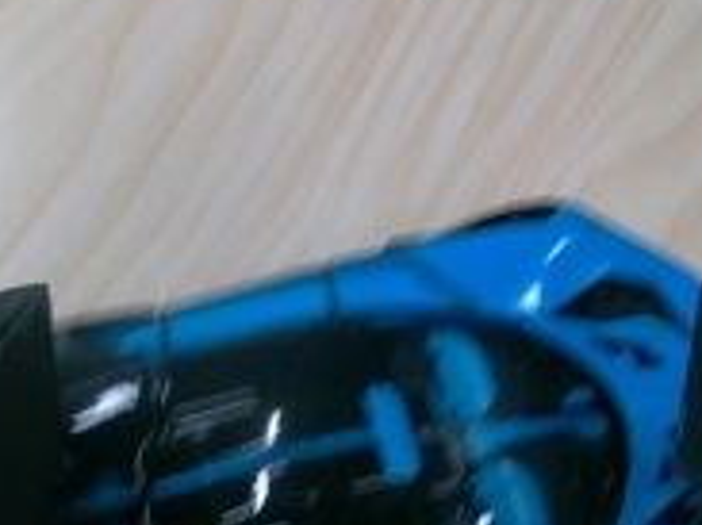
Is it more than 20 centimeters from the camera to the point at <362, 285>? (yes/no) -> No.
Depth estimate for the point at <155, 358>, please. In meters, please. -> Approximately 0.109 meters.
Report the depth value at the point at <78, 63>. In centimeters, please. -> Approximately 18.1 centimeters.
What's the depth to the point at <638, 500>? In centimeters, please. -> Approximately 9.7 centimeters.
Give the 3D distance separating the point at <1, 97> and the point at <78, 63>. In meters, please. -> Approximately 0.018 meters.
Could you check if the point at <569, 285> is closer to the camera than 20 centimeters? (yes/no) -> Yes.
